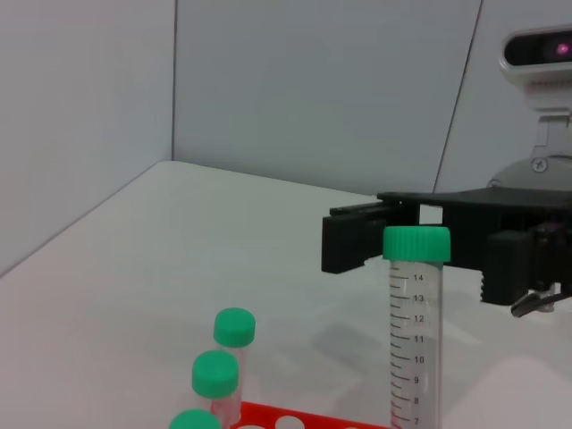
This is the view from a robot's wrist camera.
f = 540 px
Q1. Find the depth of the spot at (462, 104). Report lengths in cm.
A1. The spot at (462, 104) lies at roughly 71.8 cm from the camera.

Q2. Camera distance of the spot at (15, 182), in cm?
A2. Measured from the camera, the spot at (15, 182) is 45.9 cm away.

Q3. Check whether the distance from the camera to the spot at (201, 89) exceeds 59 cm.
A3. Yes.

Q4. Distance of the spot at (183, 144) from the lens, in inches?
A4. The camera is separated from the spot at (183, 144) by 30.8 in.

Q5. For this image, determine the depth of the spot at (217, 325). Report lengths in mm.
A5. The range from the camera to the spot at (217, 325) is 271 mm.

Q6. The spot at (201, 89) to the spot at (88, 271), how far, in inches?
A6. The real-world distance between the spot at (201, 89) and the spot at (88, 271) is approximately 13.4 in.

